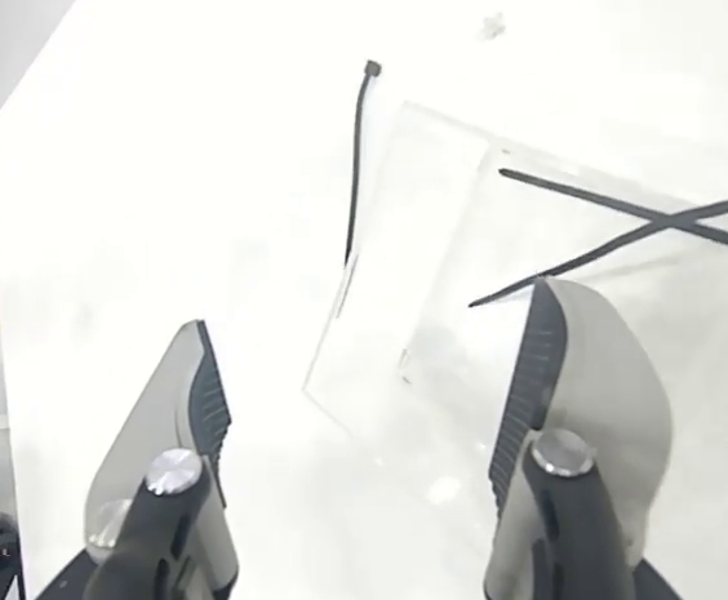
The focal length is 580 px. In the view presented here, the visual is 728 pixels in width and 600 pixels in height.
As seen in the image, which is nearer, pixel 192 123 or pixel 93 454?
pixel 192 123

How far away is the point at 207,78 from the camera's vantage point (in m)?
0.294

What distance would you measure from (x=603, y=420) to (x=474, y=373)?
0.097 meters

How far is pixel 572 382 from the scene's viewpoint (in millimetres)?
91

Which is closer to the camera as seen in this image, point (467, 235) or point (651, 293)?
point (651, 293)

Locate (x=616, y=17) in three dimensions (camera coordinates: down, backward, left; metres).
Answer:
(-0.076, -0.158, -0.068)

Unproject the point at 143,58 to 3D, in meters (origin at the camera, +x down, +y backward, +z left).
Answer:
(-0.141, -0.340, 0.129)

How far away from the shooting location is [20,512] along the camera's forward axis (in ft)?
1.607

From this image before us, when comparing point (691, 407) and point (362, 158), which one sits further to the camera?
point (362, 158)

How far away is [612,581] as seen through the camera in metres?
0.068

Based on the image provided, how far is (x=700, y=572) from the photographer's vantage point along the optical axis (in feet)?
0.460

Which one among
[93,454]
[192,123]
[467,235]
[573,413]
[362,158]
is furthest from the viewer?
[93,454]

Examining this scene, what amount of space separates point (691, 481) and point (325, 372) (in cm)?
13.3

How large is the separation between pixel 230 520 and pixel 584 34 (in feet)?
0.814

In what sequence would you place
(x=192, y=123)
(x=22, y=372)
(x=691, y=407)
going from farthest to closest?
(x=22, y=372), (x=192, y=123), (x=691, y=407)

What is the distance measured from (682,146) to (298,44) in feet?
0.538

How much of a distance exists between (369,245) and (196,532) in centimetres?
14.8

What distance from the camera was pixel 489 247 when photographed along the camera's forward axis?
18.2cm

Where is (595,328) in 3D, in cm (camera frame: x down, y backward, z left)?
(0.5, -9.6, -3.9)

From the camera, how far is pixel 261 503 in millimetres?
258

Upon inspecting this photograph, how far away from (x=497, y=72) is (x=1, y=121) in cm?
51.0

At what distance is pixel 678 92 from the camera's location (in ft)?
0.482

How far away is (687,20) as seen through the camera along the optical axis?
0.479 feet
